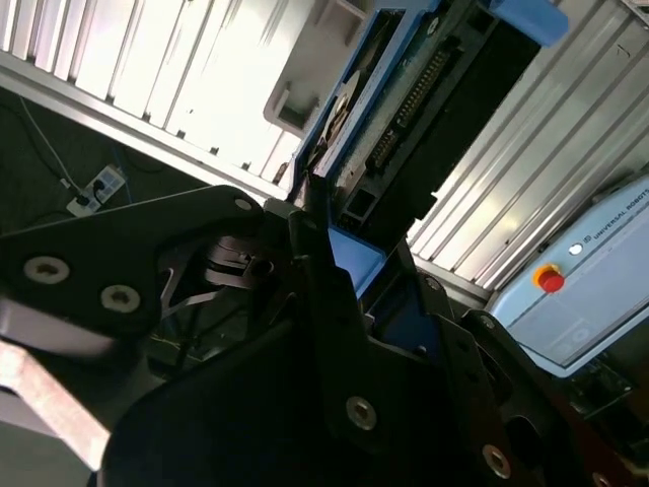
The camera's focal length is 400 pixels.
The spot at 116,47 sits 0.40 m from the camera.
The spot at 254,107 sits 0.44 m from the camera.
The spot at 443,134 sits 0.12 m from the camera.
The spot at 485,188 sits 0.51 m from the camera.
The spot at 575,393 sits 1.91 m from the camera.
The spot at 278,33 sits 0.40 m from the camera.
